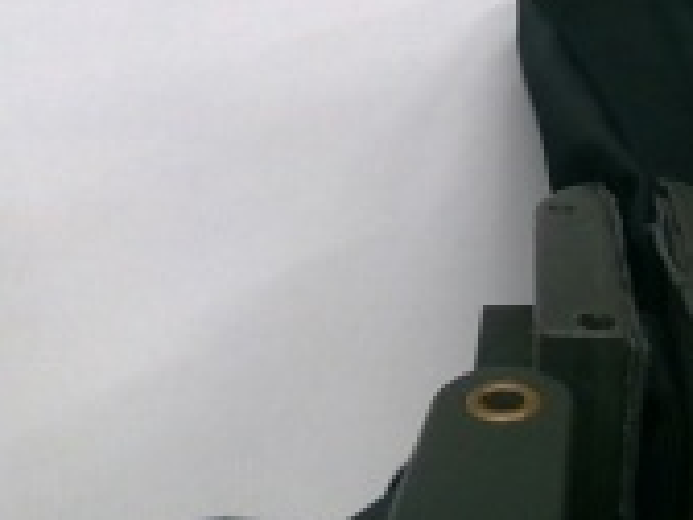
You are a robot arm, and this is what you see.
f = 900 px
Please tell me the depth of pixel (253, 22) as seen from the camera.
0.199 m.

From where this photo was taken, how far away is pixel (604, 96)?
0.170 m.

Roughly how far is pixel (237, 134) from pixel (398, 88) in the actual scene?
0.033 m.

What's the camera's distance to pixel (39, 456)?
0.154 m.

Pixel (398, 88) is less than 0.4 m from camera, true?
Yes.

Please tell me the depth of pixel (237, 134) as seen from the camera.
0.184 m.

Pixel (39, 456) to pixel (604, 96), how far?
0.116 m.

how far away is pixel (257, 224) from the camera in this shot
0.172 m.

